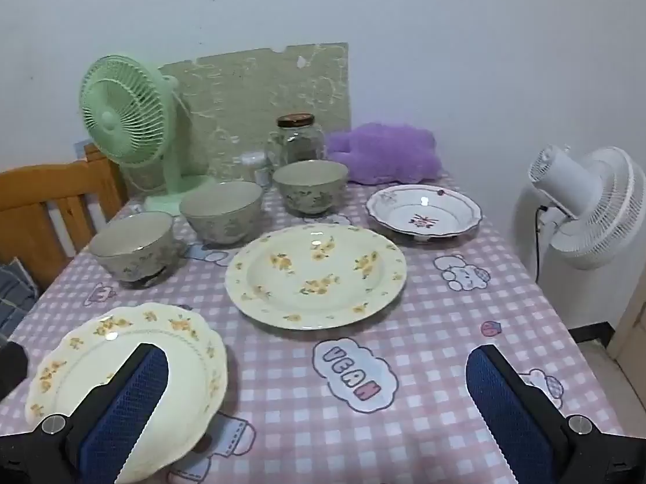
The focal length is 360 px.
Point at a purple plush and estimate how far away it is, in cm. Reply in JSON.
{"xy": [379, 153], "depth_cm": 65.6}
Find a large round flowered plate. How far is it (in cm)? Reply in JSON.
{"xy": [318, 276], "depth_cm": 43.3}
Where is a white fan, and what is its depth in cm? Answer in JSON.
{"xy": [598, 195], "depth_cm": 55.9}
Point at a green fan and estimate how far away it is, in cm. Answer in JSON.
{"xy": [128, 103], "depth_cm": 48.2}
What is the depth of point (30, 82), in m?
0.625
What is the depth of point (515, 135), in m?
0.720
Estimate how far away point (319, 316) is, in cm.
33.1
